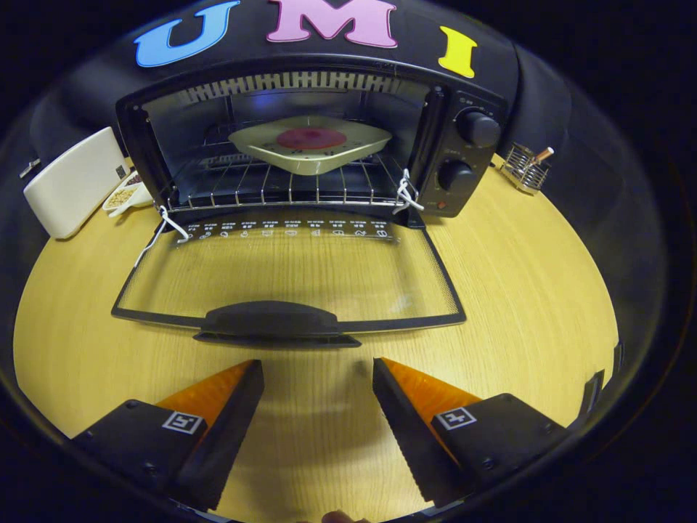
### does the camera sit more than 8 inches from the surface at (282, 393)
no

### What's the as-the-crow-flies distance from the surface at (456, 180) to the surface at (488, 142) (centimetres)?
5.5 centimetres

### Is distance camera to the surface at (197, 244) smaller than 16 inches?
yes

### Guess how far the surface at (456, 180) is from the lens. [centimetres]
19.2 centimetres.

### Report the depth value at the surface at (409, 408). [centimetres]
The surface at (409, 408) sits about 8.6 centimetres away.

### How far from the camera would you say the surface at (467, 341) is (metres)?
Its depth is about 0.183 metres.

